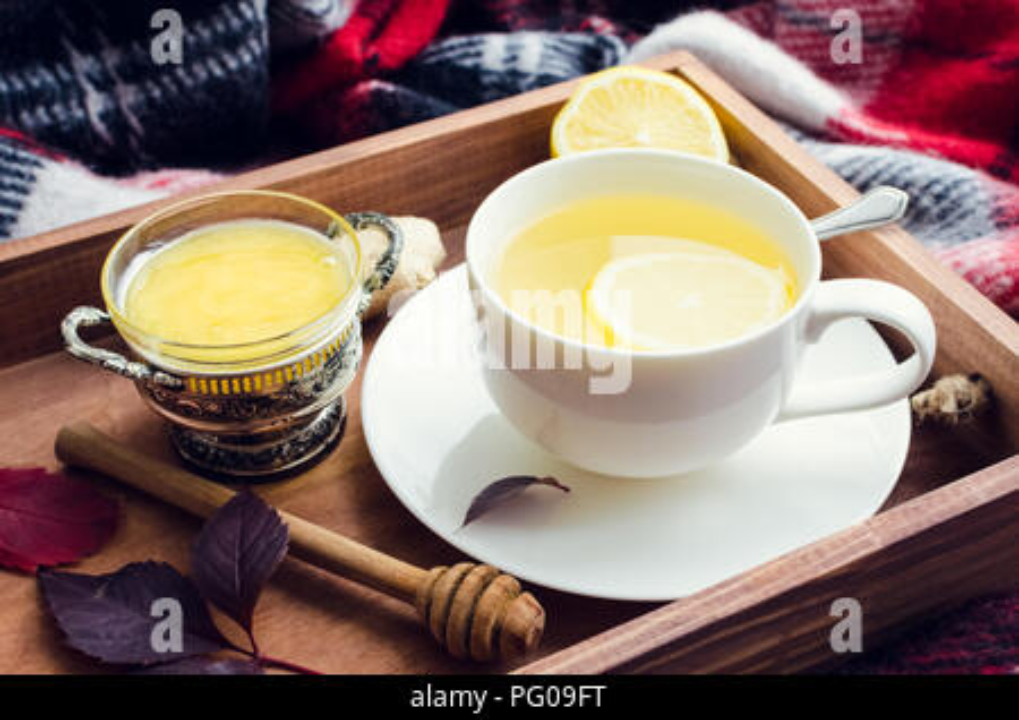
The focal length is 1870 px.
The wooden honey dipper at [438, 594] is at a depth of 49.7 centimeters.
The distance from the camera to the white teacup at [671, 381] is 48.9 centimeters.
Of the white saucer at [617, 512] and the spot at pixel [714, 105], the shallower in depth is the white saucer at [617, 512].
